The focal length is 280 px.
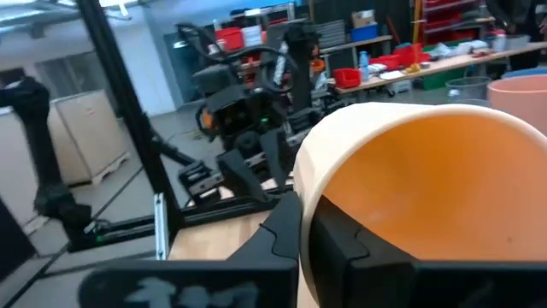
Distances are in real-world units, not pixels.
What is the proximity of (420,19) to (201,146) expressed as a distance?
142.36 inches

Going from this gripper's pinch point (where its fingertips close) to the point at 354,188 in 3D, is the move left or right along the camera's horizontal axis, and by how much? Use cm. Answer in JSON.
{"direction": "right", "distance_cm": 3.5}

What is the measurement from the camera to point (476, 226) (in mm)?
124

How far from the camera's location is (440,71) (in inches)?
87.05

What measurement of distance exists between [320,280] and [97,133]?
426.8cm

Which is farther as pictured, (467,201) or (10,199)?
(10,199)

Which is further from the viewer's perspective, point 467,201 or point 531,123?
point 531,123

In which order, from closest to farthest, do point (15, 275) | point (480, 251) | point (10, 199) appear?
point (480, 251) < point (15, 275) < point (10, 199)

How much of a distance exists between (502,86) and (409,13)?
4.455 meters

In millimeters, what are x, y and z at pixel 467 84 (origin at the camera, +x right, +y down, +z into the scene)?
(376, -139, 533)

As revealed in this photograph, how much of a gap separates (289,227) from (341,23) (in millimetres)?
4330

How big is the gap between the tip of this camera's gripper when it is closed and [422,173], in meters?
0.076

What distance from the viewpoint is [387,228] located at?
154 mm

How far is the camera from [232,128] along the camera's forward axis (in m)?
0.335

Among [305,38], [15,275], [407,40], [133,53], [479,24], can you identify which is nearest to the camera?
[305,38]

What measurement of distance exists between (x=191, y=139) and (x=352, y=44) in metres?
2.744

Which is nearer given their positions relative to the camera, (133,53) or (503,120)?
(503,120)

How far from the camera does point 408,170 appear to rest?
0.149 meters

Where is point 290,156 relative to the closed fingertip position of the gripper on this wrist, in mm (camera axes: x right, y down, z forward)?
(8, -17, 219)

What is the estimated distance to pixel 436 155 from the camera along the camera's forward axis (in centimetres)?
13.4

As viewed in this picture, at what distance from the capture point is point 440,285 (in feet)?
0.115

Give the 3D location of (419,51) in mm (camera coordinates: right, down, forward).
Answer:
(1259, -905, 2390)

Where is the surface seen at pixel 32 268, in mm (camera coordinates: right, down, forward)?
(-1891, 876, 2137)

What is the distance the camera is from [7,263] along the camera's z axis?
2055mm

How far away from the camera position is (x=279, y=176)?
290 mm

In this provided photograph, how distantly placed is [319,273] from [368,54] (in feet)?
14.441

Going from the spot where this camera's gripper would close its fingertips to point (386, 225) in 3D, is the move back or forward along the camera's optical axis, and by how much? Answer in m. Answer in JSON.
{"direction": "forward", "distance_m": 0.045}
